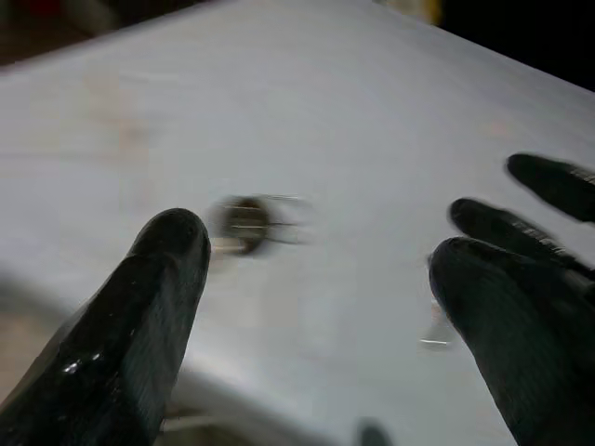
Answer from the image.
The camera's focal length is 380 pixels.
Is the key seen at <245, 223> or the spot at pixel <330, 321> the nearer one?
the spot at pixel <330, 321>
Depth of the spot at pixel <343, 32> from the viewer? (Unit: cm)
85.9 centimeters
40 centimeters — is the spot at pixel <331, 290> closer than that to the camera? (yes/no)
yes
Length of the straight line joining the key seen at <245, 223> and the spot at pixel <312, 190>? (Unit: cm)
7.3 centimeters
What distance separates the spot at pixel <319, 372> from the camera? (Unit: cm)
20.3 centimeters
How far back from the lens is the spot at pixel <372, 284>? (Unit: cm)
24.7 centimeters
